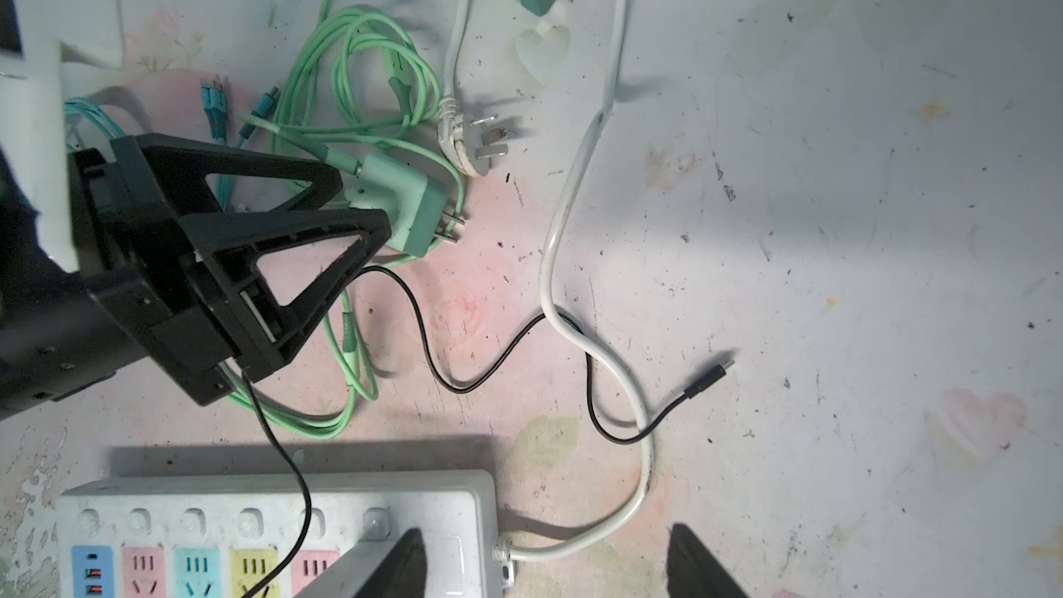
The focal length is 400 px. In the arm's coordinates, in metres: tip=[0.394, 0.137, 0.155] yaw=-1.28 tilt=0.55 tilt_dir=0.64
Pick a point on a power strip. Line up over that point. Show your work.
Power strip: at (169, 545)
Spot straight below the gripper: (587, 425)
Error right in the picture ≈ -0.262 m
Error up in the picture ≈ -0.072 m
Picture right, in the arm's axes = (cos(yaw), sin(yaw)) = (cos(-1.28), sin(-1.28)) = (0.287, -0.958)
Picture up, in the arm's axes = (-sin(yaw), cos(yaw)) = (0.958, 0.287)
Move = error right * picture right + error up * picture up = -0.262 * (0.287, -0.958) + (-0.072) * (0.958, 0.287) = (-0.144, 0.230) m
Goal = tip + move = (0.394, 0.137) + (-0.144, 0.230) = (0.250, 0.367) m
Distance to move = sqrt((-0.144)^2 + 0.230^2) = 0.271 m
Lined up to begin with (within 0.02 m)? 0.271 >= 0.02, so no
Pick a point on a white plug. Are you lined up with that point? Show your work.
White plug: at (470, 146)
Spot straight below the gripper: (587, 425)
Error right in the picture ≈ -0.060 m
Error up in the picture ≈ 0.147 m
Picture right, in the arm's axes = (cos(yaw), sin(yaw)) = (cos(-1.28), sin(-1.28)) = (0.287, -0.958)
Picture up, in the arm's axes = (-sin(yaw), cos(yaw)) = (0.958, 0.287)
Move = error right * picture right + error up * picture up = -0.060 * (0.287, -0.958) + 0.147 * (0.958, 0.287) = (0.124, 0.100) m
Goal = tip + move = (0.394, 0.137) + (0.124, 0.100) = (0.518, 0.237) m
Distance to move = sqrt(0.124^2 + 0.100^2) = 0.159 m
Lined up (within 0.02 m)? 0.159 >= 0.02, so no
